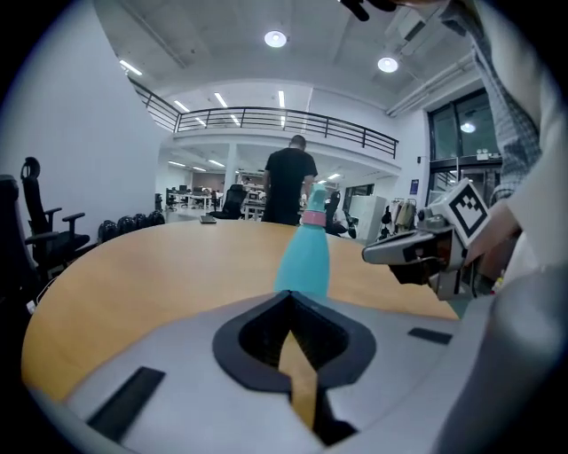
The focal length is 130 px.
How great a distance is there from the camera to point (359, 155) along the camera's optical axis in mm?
3423

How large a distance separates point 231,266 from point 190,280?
0.092 m

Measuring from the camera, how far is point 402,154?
303.1cm

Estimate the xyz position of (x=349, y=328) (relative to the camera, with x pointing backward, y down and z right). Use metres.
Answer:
(-0.056, 0.053, 0.033)

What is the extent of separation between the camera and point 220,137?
335.9 centimetres

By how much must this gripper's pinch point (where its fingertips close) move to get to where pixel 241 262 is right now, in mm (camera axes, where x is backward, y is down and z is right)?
(-189, 31, -110)

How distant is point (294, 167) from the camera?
4.280 ft

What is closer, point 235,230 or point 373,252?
point 373,252

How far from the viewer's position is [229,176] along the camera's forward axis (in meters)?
3.563

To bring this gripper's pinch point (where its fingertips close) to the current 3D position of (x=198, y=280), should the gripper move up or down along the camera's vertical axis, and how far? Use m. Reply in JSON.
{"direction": "down", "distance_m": 0.042}

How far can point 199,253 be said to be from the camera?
30.2cm

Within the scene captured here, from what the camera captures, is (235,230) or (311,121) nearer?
(235,230)

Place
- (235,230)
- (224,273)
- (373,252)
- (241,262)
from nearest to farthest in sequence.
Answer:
1. (373,252)
2. (224,273)
3. (241,262)
4. (235,230)

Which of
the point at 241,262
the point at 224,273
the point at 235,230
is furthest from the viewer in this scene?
the point at 235,230

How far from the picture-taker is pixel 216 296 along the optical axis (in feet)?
0.586

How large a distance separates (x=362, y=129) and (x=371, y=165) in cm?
113.8

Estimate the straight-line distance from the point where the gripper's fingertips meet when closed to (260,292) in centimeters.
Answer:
12.5

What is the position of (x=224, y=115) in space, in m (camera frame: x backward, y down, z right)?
(-3.272, -3.496, -1.895)

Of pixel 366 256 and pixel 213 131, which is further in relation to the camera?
pixel 213 131

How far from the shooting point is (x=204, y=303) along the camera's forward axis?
0.159 metres

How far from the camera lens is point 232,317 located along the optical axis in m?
0.068

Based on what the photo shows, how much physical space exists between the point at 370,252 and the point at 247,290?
20.4cm

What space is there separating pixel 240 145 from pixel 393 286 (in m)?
4.479

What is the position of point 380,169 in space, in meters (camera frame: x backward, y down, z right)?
(-3.502, -1.794, 2.973)

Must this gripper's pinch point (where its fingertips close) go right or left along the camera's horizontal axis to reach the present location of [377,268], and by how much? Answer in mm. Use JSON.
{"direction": "right", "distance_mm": 275}

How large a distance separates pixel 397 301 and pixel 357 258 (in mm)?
227

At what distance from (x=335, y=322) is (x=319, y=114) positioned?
452.8 centimetres
